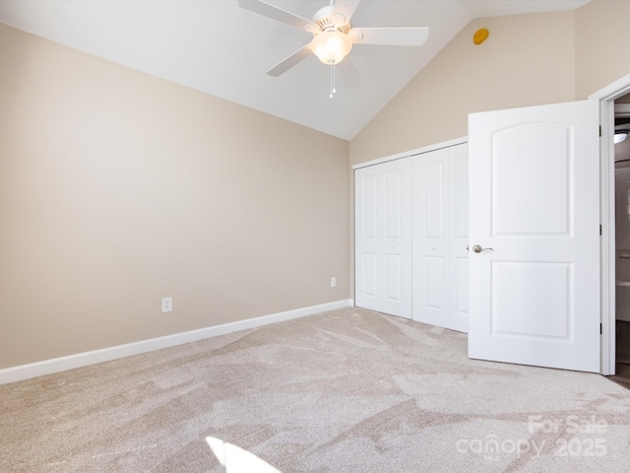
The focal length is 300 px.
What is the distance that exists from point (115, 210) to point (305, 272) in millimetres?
2119

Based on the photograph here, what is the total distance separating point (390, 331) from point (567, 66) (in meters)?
2.85

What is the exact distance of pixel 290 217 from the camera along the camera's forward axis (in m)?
3.60

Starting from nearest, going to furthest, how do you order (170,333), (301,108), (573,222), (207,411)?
(207,411)
(573,222)
(170,333)
(301,108)

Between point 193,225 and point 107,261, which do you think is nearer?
point 107,261

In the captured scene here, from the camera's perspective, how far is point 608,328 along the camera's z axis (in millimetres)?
2146

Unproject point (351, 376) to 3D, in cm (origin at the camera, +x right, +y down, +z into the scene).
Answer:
(26, 98, 208)

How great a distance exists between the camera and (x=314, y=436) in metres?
1.44

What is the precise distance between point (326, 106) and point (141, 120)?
6.51 feet

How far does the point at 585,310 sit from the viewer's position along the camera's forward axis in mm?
2145

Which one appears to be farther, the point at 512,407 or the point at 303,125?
the point at 303,125

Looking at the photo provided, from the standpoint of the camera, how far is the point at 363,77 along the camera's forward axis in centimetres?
331

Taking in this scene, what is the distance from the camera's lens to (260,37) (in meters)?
2.55

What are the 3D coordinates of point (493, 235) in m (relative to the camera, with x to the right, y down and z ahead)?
(1.43, -0.01, 2.38)

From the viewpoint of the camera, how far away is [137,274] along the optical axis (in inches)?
99.3

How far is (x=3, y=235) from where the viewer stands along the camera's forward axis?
6.53 feet

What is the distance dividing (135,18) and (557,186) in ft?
11.0

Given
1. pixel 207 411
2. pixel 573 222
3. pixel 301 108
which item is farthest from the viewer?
pixel 301 108

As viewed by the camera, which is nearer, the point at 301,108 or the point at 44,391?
the point at 44,391

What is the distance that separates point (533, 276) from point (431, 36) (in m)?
2.57

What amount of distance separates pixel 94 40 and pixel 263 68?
1.32 metres

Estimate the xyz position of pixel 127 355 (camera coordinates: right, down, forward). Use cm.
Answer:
(-154, 98, 245)

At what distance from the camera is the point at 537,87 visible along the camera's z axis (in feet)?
8.79
